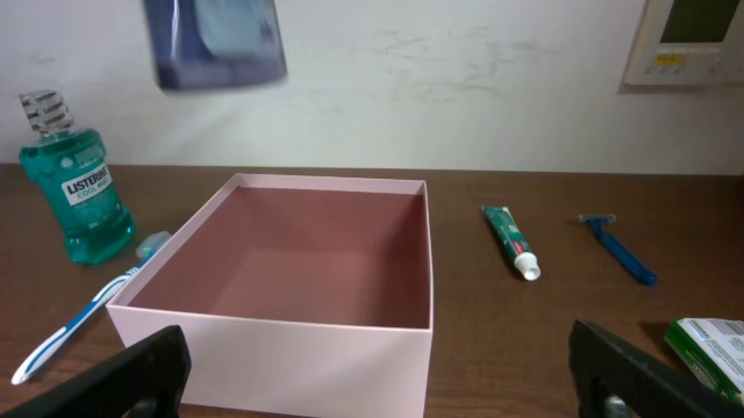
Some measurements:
Tell me the sideways offset of the mouthwash relative to the end effector. [metres] Reply in plain English.
Around 0.296 m left.
How far laterally do the gripper fingers have to travel to be aligned with the toothpaste tube at pixel (523,257), in metres? Reply in plain English.
That's 0.155 m right.
How far does the hand need to go straight ahead to be even with the mouthwash, in metres? Reply in plain English.
0.271 m in the pointing direction.
What's the remaining forward stroke to the toothpaste tube at pixel (523,257), in metres? Reply in plain English.
0.254 m from the fingertips.
